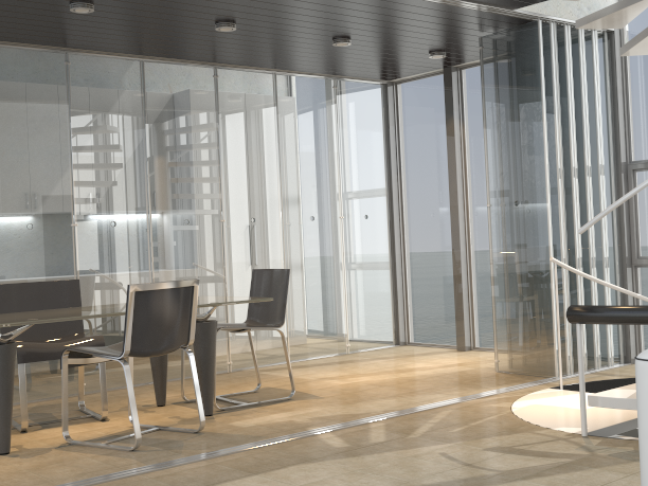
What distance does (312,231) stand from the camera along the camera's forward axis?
8905mm

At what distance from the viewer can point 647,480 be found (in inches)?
116

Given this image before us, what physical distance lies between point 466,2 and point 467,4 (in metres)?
0.06

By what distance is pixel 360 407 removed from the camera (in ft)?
20.4

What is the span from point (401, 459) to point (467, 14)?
3447mm

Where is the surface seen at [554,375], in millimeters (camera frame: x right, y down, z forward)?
(1706, 982, 6868)

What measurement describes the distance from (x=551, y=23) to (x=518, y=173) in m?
1.15

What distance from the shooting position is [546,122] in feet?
22.9

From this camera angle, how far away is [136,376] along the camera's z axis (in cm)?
778

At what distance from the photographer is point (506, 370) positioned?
7.29m

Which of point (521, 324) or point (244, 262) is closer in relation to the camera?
point (521, 324)

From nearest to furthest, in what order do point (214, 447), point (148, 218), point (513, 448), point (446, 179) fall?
point (513, 448) → point (214, 447) → point (148, 218) → point (446, 179)

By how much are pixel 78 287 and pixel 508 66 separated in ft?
11.7

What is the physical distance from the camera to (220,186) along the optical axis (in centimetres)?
827

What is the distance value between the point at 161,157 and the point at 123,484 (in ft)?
12.8

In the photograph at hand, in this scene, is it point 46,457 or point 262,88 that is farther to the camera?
point 262,88

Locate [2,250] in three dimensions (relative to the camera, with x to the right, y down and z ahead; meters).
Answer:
(-2.37, 0.05, 7.16)

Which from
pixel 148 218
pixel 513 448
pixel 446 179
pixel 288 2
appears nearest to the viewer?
pixel 513 448

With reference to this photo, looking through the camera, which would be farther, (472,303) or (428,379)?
(472,303)

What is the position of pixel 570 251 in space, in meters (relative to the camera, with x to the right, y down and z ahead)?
(1.88, 0.07, 7.08)

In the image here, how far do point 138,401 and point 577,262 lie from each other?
135 inches

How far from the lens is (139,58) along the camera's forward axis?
785 cm

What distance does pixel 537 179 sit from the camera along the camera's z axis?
22.7 feet
